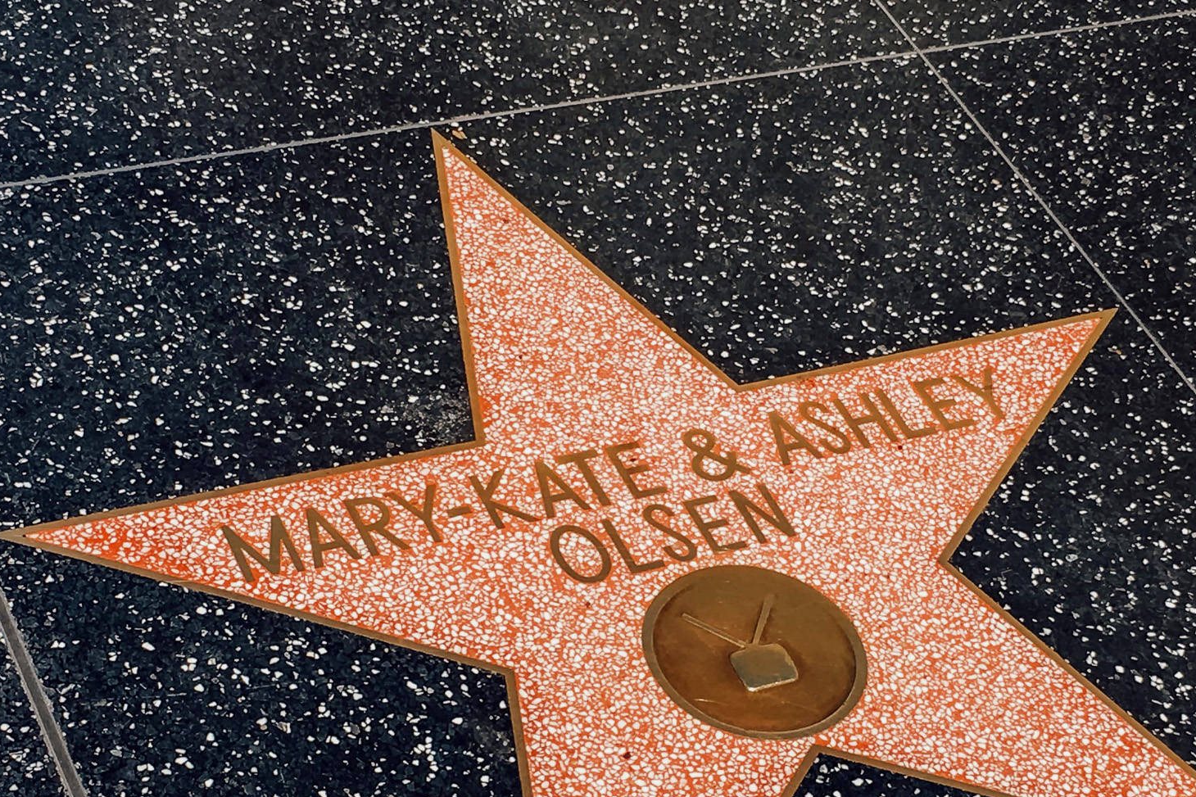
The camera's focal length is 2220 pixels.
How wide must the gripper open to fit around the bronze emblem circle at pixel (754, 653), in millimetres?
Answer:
Roughly 147 millimetres.
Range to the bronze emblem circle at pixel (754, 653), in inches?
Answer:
Roughly 55.6 inches.
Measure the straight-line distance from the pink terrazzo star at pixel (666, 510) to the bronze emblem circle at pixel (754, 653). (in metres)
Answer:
Roughly 0.127 metres.
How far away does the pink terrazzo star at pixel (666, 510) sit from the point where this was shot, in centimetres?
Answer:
Roughly 147.9 centimetres.
